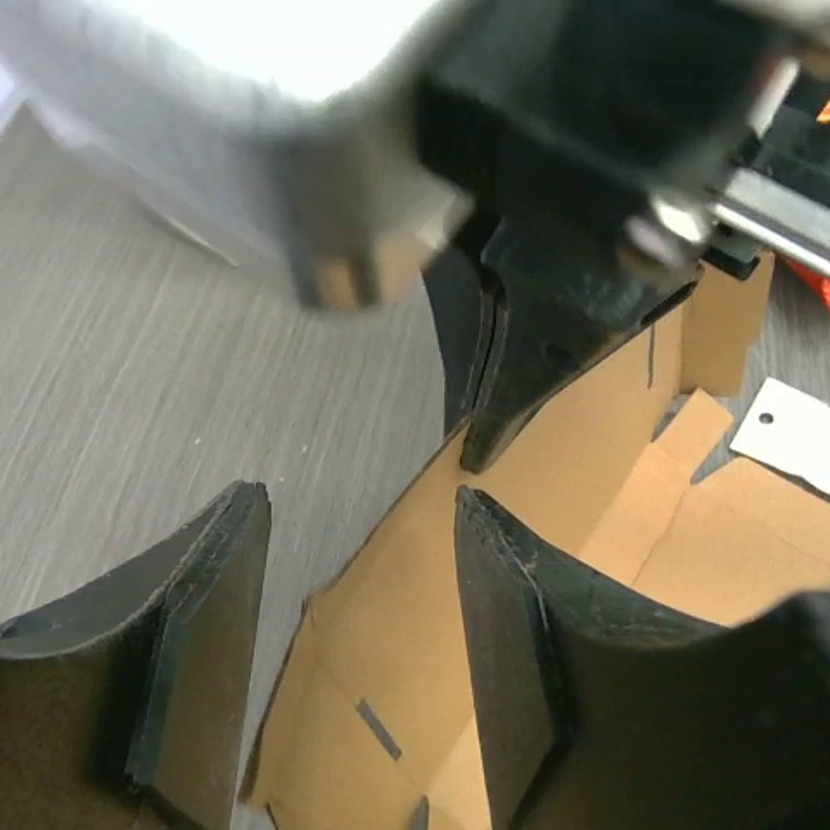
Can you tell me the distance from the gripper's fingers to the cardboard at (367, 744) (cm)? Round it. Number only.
11
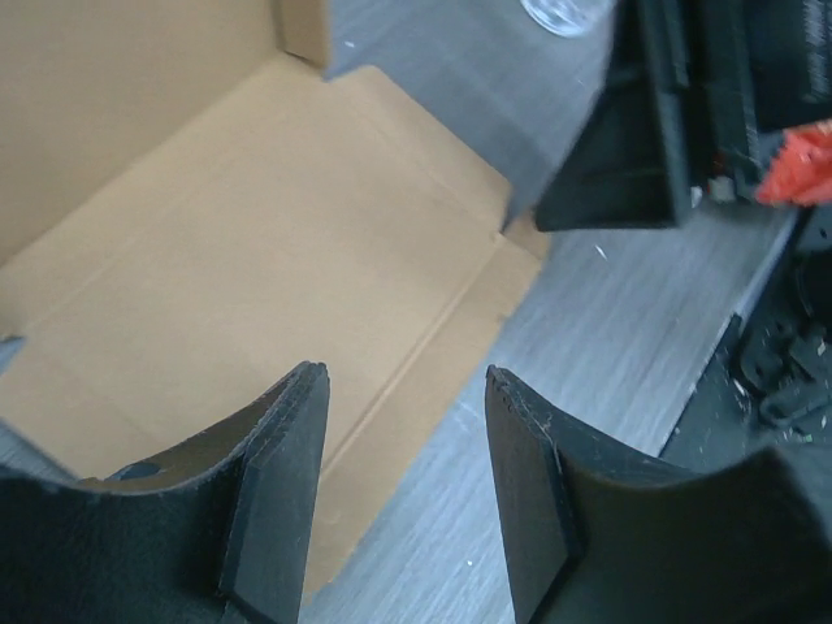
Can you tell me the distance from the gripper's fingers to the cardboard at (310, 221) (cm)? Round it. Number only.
14
